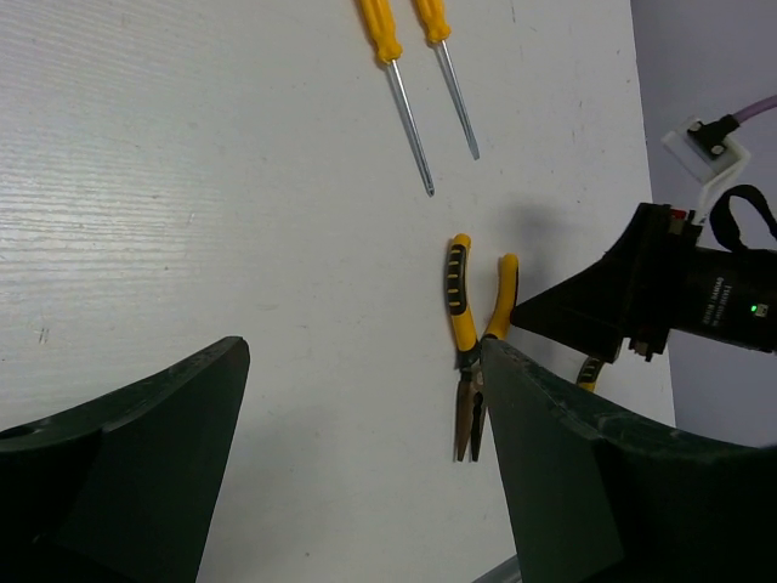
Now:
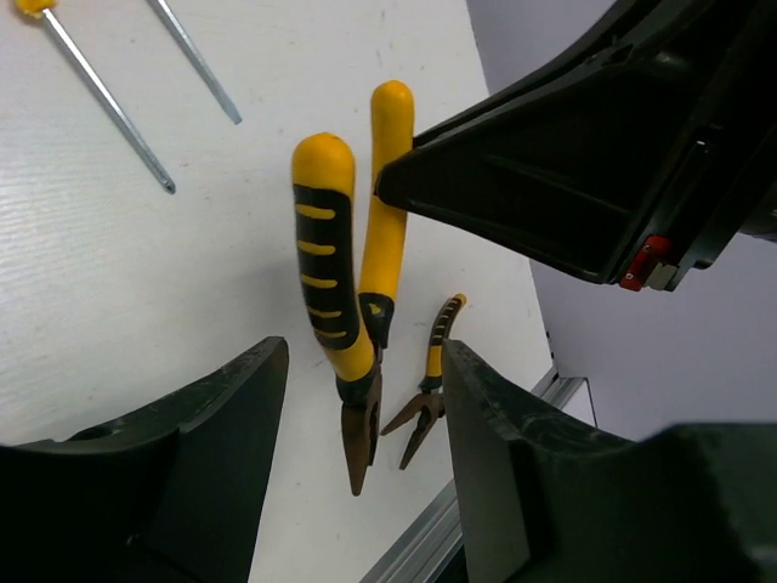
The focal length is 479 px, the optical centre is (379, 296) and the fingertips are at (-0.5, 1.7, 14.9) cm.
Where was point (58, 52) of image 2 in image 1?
[390, 88]
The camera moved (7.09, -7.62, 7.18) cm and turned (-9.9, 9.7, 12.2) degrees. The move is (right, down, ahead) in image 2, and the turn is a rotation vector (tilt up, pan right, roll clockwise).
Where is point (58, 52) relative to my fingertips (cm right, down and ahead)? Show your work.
In image 1: (390, 88)
Lens distortion: small
Corrected for the turn = (390, 88) rotated by (9.9, -9.7, -12.2) degrees = (246, -13)
Disparity in x = 246 - 58 = 188 px
Pixels from centre = 246 - 379 = -133 px
Depth = (focal length * move right - pixels from centre * move ahead) / disparity = (479 * 7.09 - (-133) * 7.18) / 188 = (3396.11 - (-954.94)) / 188 = 4351.05 / 188 = 23.1 cm
Right of the camera ~ -15.7 cm
Down from the camera ~ -11.9 cm
Offset = (right, down, depth) - fingertips = (-15.7, -11.9, 23.1) - (-0.5, 1.7, 14.9) = (-15.2, -13.6, 8.2) cm
Between the fingers? no
